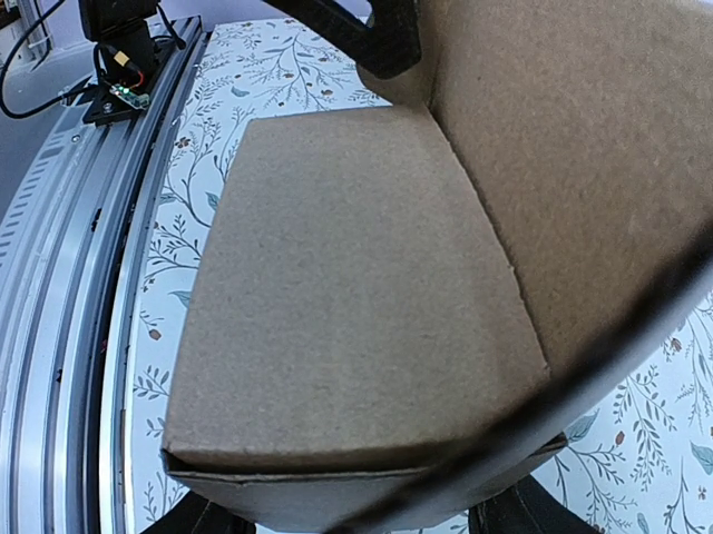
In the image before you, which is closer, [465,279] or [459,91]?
[465,279]

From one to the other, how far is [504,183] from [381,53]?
4.9 centimetres

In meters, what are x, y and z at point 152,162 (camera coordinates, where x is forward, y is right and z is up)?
(0.287, -0.178, 0.088)

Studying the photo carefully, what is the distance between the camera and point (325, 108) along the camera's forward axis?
1.104 feet

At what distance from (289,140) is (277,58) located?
38.4cm

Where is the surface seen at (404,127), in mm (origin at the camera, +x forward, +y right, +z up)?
(93, 12, 35)

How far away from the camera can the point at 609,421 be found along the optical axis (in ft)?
0.60

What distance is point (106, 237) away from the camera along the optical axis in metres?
0.23

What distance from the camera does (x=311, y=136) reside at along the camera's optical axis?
0.09 metres

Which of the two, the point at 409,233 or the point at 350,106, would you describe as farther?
the point at 350,106

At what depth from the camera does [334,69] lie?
38.6 cm

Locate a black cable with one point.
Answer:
(625, 323)

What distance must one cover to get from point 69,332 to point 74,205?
120mm

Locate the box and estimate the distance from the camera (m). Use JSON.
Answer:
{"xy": [358, 302], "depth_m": 0.059}

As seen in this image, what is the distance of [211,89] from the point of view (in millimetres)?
351

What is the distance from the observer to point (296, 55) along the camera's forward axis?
16.00 inches

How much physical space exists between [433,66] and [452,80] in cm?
1.5

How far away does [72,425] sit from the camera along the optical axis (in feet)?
0.53

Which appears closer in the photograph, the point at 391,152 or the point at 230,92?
the point at 391,152

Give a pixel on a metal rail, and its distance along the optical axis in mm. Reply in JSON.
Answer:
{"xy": [66, 277], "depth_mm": 211}
